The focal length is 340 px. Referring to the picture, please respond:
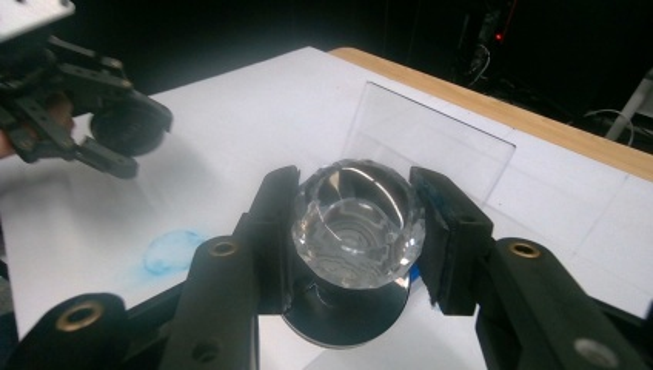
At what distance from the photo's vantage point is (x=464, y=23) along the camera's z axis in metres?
1.411

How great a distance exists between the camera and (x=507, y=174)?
1.125ft

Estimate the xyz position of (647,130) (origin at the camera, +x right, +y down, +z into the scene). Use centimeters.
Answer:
(127.4, -21.6, 131.9)

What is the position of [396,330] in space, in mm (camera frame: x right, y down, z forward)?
(47, 97, 221)

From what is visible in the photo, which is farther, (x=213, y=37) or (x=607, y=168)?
(x=213, y=37)

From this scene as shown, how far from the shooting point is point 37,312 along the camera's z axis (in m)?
0.232

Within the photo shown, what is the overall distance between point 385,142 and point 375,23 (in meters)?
1.327

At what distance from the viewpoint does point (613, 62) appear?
4.402ft

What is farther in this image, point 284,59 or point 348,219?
point 284,59

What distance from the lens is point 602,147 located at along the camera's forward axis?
1.360ft

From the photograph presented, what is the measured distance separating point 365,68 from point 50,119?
47.2cm

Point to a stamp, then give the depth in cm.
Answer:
[358,224], 8.6 cm

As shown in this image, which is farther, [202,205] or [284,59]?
[284,59]

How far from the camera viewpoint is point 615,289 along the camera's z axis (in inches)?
9.58

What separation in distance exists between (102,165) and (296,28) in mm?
1265

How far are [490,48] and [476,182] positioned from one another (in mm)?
1874

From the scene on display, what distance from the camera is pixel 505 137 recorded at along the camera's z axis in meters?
0.395

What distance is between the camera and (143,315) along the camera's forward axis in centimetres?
6.4
